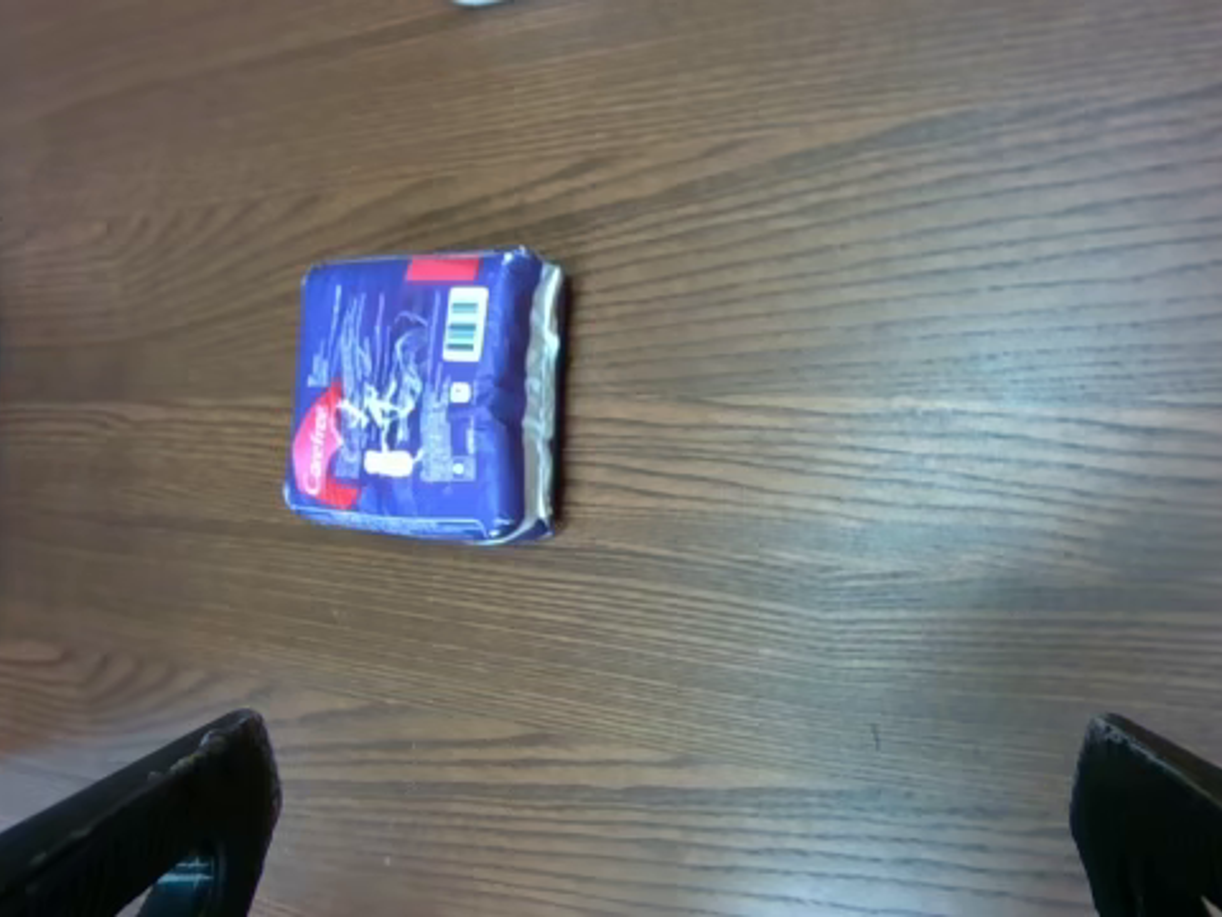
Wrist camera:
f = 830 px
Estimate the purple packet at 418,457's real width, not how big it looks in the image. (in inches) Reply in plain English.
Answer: Roughly 5.0 inches.
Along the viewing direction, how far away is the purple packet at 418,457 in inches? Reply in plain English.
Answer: Looks like 14.5 inches.
